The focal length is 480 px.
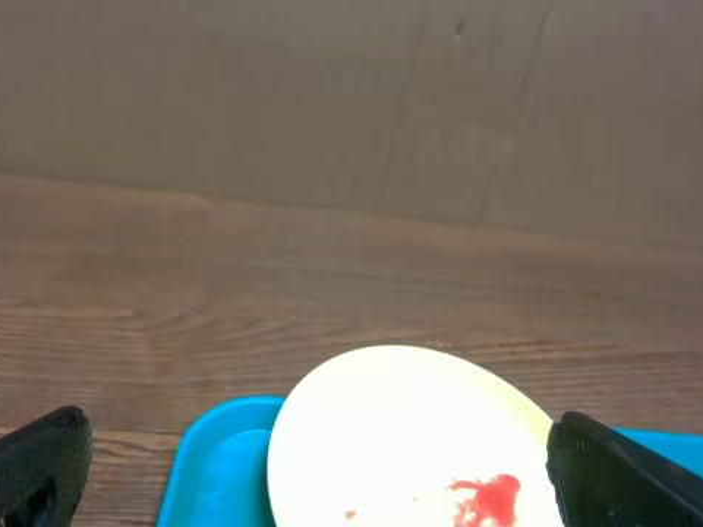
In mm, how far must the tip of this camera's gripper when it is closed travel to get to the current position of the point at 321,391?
199

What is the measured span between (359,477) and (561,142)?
539mm

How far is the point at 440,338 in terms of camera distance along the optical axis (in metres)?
0.426

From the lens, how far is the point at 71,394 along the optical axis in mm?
293

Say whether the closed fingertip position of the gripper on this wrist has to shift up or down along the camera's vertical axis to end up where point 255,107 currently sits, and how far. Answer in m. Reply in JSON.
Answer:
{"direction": "up", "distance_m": 0.221}

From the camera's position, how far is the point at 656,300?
0.572 metres

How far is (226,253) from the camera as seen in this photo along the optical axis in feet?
1.590

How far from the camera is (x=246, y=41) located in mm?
531

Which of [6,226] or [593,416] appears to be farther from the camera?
[6,226]

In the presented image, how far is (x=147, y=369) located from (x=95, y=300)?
0.318ft

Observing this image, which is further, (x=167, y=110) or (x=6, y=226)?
(x=167, y=110)

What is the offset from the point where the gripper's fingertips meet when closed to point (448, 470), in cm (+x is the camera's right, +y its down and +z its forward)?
(6.5, 9.0, 19.2)

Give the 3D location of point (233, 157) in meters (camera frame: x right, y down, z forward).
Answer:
(-0.149, -0.133, 0.589)

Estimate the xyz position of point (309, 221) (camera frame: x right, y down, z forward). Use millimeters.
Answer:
(-53, -51, 586)

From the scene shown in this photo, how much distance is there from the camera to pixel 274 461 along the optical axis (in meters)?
0.241

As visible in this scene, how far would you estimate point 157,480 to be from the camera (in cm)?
25.5

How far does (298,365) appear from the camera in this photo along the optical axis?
0.360 metres

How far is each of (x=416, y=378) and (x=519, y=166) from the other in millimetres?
421

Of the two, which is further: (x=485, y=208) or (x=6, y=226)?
(x=485, y=208)

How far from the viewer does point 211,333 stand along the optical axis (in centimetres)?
37.2

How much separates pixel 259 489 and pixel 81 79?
19.71 inches

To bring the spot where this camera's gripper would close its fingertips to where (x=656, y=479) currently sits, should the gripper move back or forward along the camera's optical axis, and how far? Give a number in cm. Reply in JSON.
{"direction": "back", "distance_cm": 2.5}

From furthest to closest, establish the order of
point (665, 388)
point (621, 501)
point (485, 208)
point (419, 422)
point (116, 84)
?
point (485, 208), point (116, 84), point (665, 388), point (419, 422), point (621, 501)

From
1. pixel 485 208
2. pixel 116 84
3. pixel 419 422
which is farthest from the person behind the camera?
pixel 485 208

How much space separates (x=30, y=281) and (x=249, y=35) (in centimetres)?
34.6

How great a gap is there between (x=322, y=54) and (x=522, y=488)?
0.477 metres

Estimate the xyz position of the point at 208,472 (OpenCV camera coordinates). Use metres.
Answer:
(-0.080, 0.117, 0.260)
